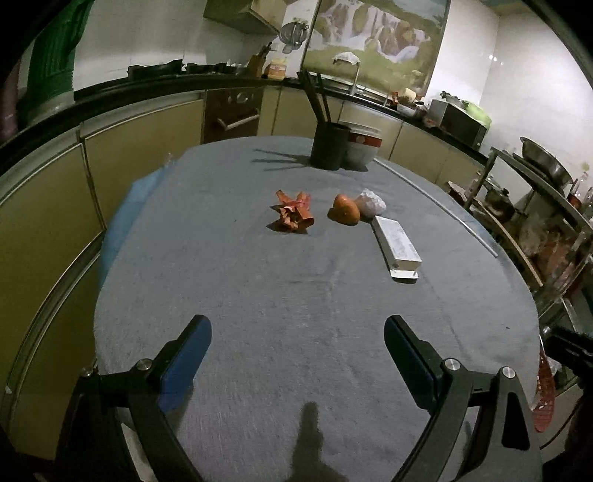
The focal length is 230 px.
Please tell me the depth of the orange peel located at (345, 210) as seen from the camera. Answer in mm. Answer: 323 mm
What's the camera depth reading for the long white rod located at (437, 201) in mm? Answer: 514 mm
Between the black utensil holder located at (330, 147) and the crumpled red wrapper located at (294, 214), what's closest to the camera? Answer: the crumpled red wrapper
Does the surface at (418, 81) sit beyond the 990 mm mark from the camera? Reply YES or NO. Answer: YES
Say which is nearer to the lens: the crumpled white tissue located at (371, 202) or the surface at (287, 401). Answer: the surface at (287, 401)
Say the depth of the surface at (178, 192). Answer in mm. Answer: 304 mm
